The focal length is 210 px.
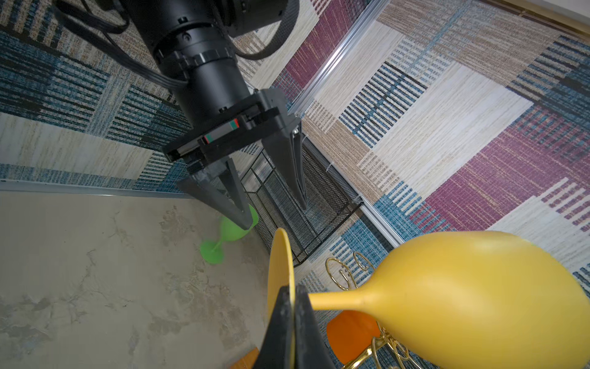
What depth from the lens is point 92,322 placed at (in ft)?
1.104

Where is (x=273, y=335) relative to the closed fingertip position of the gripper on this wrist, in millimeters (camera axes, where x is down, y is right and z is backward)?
(-4, -5, 28)

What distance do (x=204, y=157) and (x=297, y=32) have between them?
0.572 metres

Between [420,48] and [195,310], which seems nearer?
[195,310]

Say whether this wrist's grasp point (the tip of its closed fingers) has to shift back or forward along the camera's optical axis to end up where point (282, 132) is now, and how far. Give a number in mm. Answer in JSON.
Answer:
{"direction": "forward", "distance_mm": 51}

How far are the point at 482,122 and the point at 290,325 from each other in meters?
0.677

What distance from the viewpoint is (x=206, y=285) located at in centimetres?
51.8

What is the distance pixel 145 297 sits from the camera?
41.0 cm

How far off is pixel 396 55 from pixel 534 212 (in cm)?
51.3

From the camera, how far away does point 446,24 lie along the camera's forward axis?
0.579 metres

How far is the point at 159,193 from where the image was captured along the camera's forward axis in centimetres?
63.9

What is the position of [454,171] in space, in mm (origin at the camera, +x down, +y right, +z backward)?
(-26, 423, -540)

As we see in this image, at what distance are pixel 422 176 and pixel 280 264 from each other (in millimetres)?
598

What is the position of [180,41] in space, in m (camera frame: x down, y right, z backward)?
(-0.086, -0.073, -0.136)

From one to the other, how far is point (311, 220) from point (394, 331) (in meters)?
0.627

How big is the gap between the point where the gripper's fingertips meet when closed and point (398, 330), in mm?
66

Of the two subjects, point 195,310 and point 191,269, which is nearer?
point 195,310

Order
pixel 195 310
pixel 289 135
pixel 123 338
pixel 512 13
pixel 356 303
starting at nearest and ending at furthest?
pixel 356 303 → pixel 289 135 → pixel 123 338 → pixel 195 310 → pixel 512 13

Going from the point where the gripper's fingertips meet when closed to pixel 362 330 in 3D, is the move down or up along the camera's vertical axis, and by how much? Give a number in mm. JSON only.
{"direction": "down", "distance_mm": 207}

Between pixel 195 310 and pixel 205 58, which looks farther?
pixel 195 310

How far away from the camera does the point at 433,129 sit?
57.1 cm

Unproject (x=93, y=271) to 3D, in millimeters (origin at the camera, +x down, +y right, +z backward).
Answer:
(153, -366, -383)

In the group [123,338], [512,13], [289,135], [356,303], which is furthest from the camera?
[512,13]

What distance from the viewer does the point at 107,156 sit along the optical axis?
1.701ft

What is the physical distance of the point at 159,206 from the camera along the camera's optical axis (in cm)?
58.5

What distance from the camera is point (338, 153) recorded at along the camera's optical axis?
2.337 feet

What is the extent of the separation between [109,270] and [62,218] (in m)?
0.136
